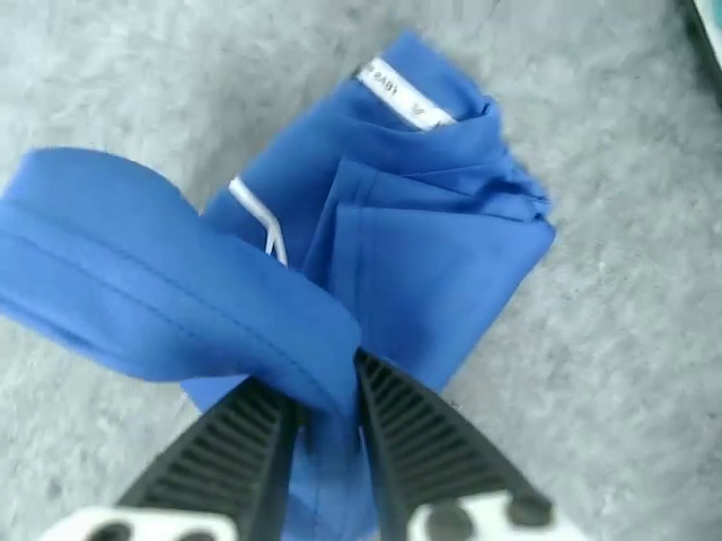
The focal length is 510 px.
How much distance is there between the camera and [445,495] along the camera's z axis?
83 millimetres

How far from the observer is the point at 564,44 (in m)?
0.23

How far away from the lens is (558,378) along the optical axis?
0.754 ft

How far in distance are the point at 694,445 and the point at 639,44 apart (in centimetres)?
18.1

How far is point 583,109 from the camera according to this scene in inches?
9.08

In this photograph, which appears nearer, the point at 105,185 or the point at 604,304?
the point at 105,185

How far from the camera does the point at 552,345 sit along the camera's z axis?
0.23 m

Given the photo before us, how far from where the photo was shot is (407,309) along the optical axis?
8.36 inches

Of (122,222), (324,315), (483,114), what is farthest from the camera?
(483,114)

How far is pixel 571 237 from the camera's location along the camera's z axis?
23.0 centimetres

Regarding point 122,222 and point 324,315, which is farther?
point 324,315

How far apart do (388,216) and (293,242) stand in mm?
43

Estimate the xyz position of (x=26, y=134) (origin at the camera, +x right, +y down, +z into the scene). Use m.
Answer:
(-0.161, -0.066, 0.246)

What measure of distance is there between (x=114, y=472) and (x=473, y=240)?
197 mm

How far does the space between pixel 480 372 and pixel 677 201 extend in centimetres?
11.6

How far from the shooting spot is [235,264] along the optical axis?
0.11 meters

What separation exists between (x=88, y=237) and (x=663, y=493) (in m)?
0.25

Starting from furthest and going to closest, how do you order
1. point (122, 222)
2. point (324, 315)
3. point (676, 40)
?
1. point (676, 40)
2. point (324, 315)
3. point (122, 222)

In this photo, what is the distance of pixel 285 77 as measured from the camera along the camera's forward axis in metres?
0.24

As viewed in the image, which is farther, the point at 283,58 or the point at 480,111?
the point at 283,58

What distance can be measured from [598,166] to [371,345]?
0.13 m

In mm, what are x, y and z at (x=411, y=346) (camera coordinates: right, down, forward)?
(22, 31, 212)

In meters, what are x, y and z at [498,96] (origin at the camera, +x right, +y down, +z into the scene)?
(0.063, -0.080, 0.233)
